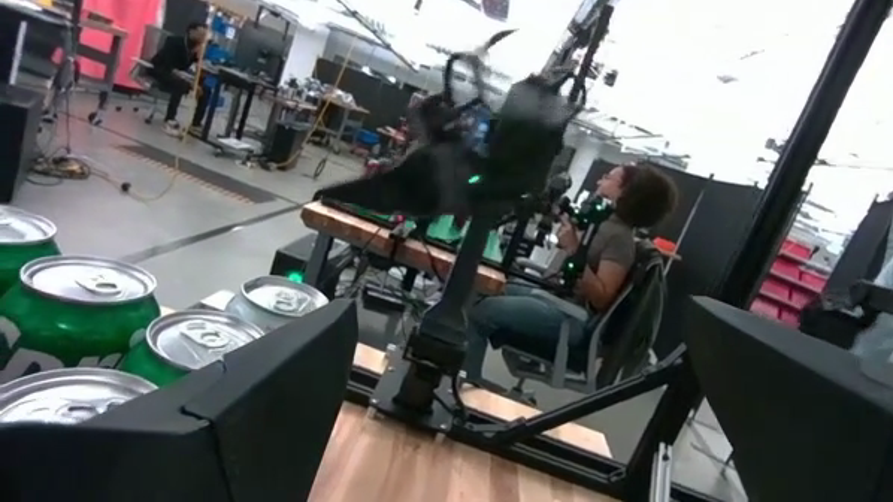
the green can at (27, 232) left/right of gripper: left
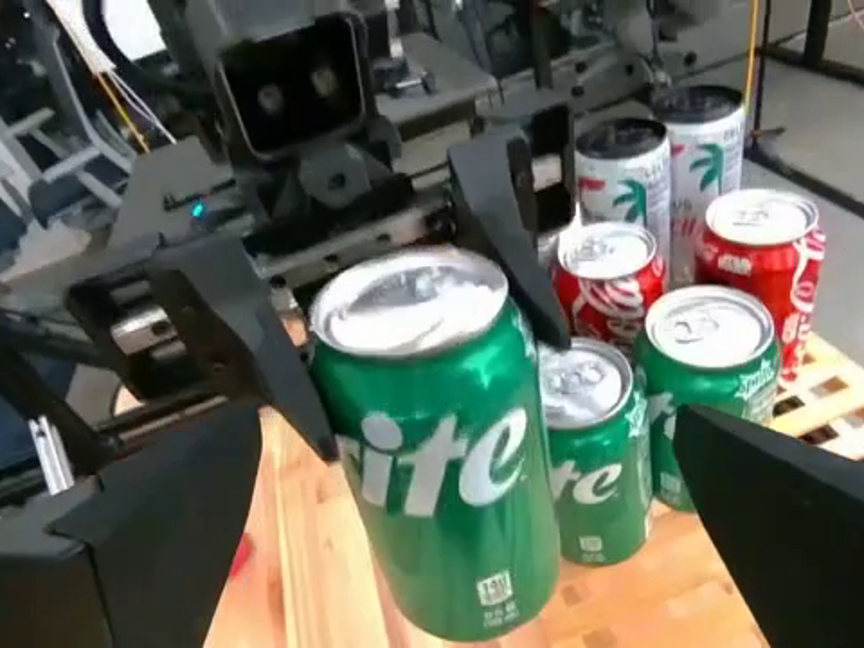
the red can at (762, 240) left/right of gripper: right
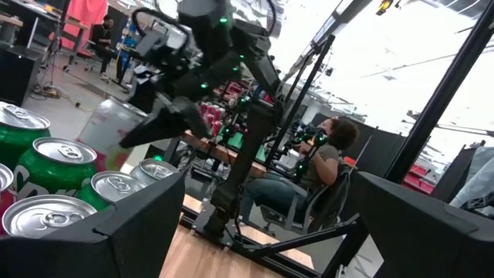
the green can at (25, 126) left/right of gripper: left
